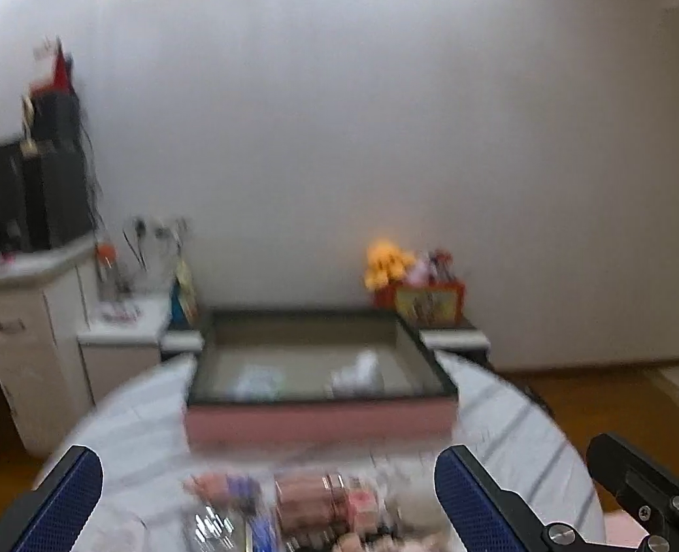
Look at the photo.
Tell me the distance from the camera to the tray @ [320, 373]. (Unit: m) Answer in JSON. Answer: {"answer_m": 0.50}
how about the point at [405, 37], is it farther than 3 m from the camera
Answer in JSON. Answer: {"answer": false}
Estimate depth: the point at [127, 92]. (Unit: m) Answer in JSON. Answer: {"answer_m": 1.29}
